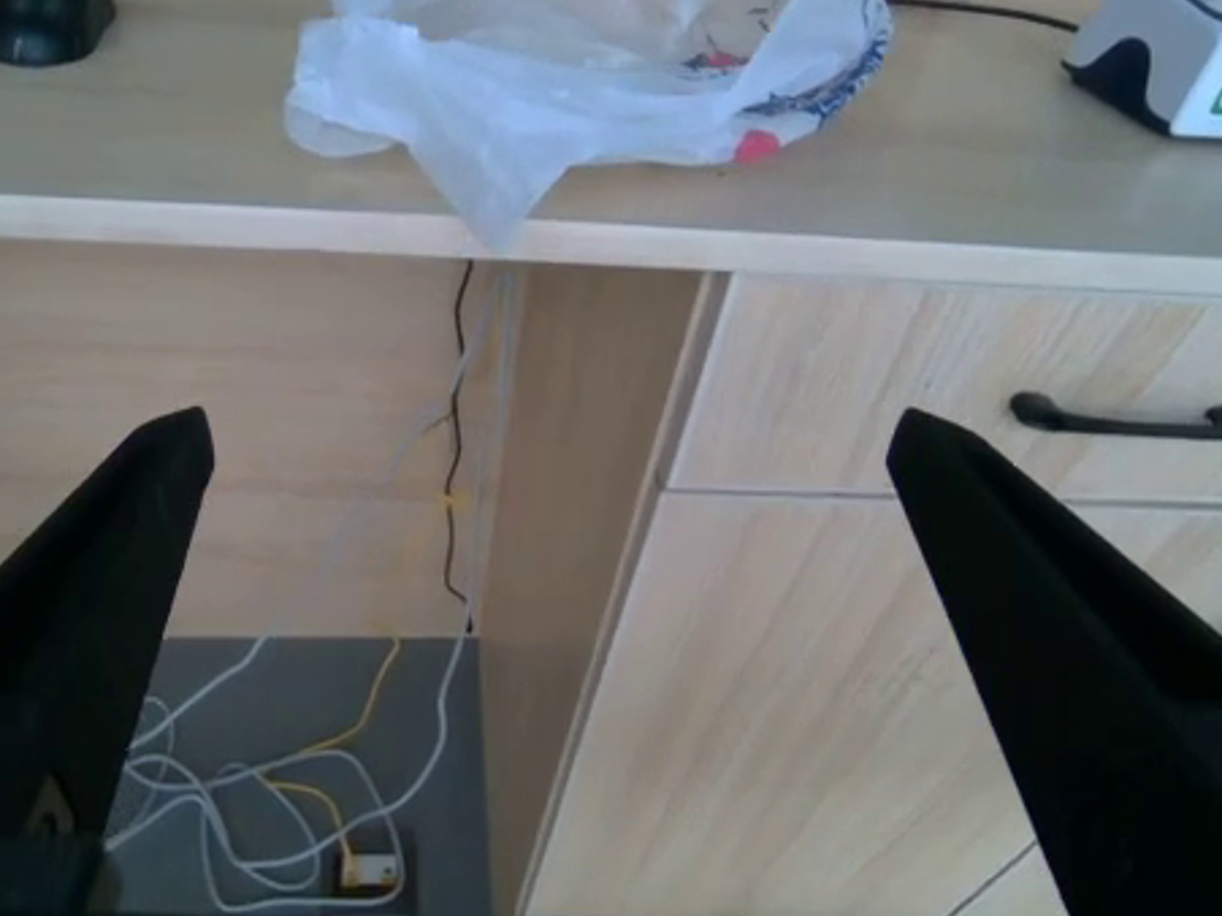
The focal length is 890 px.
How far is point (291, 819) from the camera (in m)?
1.060
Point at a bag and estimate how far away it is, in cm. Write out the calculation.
Position in the image: (713, 88)
Edge pixels: (285, 107), (841, 107)
Span in the image = 841 - 285 = 556 px
True span ~ 21.5 cm
Distance from the camera = focal length * true span / span in the image = 890 * 21.5 / 556 = 34.4 cm
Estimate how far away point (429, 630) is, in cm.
123.8
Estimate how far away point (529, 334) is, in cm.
78.4
